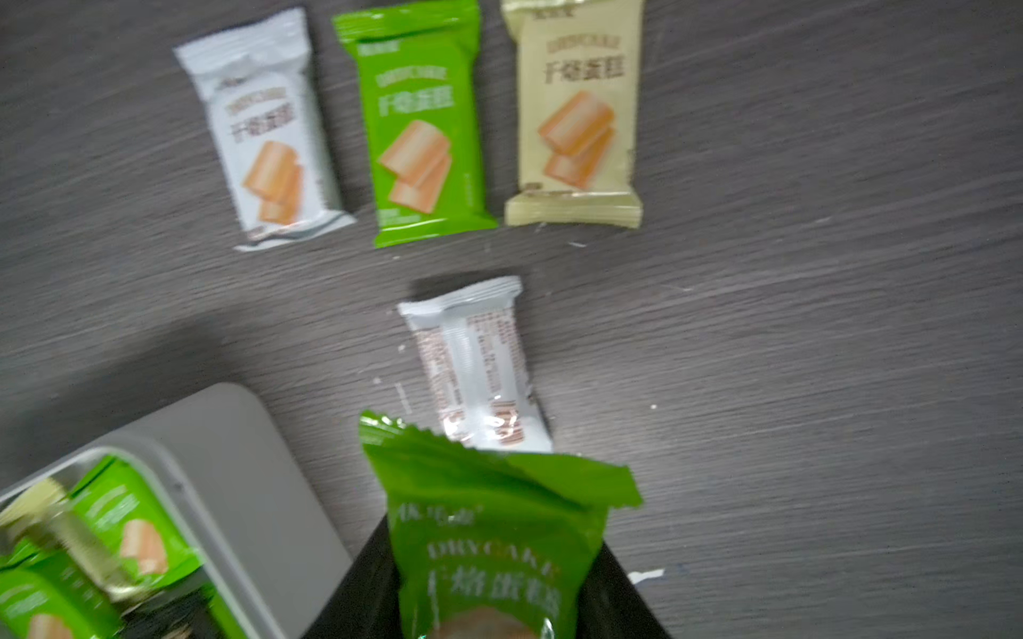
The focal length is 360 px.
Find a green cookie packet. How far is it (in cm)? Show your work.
Pixel: (115, 502)
Opposite edges: (89, 473), (182, 578)
Apparent span = √((182 - 89)² + (578 - 473)²) = 140 px
Actual span ≈ 6.8 cm
Distance = focal length · actual span / apparent span = 360 · 6.8 / 140 = 17.5 cm
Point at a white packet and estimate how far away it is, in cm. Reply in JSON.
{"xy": [246, 65], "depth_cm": 15.3}
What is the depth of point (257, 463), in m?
0.177
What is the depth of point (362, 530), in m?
0.204
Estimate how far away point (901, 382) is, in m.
0.157
